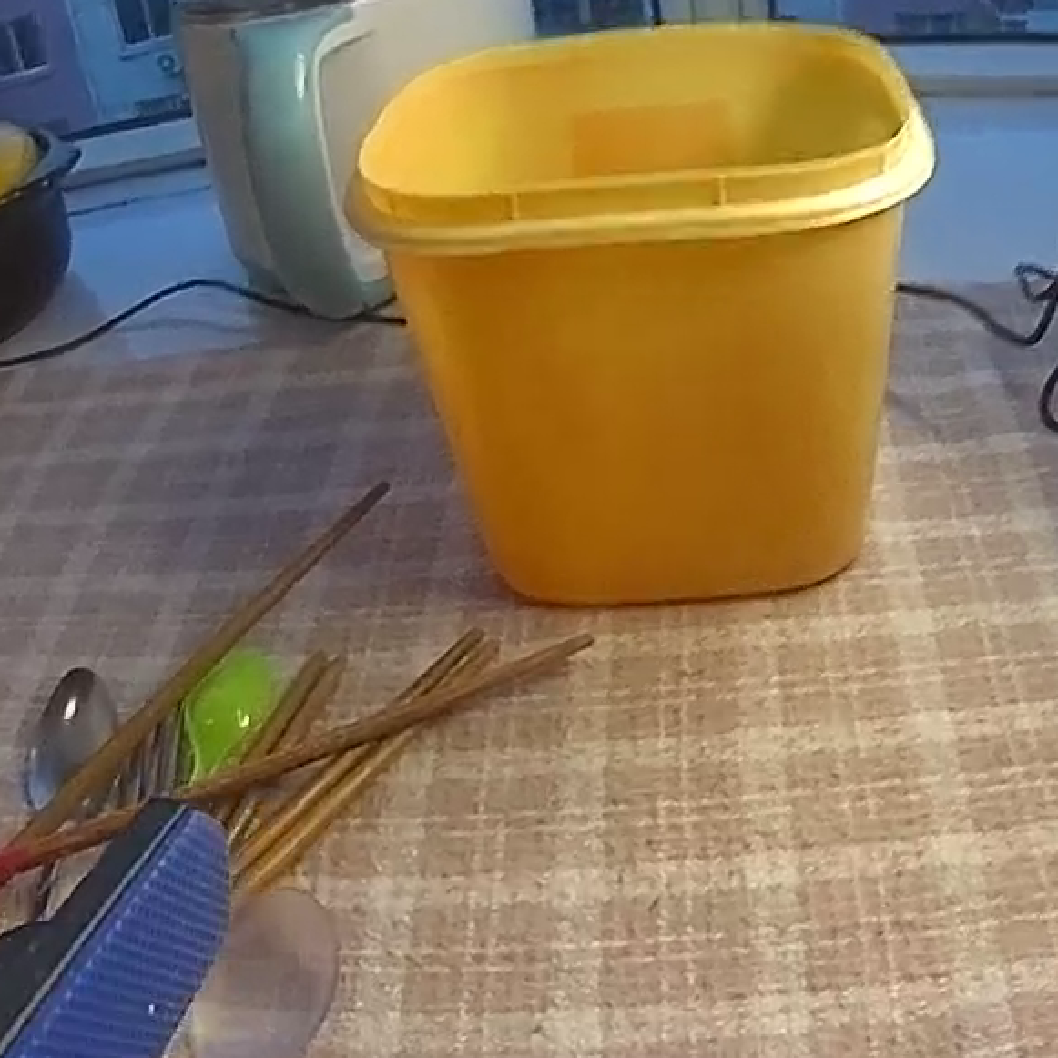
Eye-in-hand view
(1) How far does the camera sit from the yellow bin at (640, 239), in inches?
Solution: ~9.6 inches
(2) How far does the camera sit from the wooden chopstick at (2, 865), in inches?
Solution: ~9.9 inches
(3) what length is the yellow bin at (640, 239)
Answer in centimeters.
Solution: ~17.3 centimeters
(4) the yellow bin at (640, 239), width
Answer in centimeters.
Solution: ~12.0 centimeters
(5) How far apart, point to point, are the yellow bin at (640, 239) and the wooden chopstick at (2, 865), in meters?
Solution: ~0.237 meters
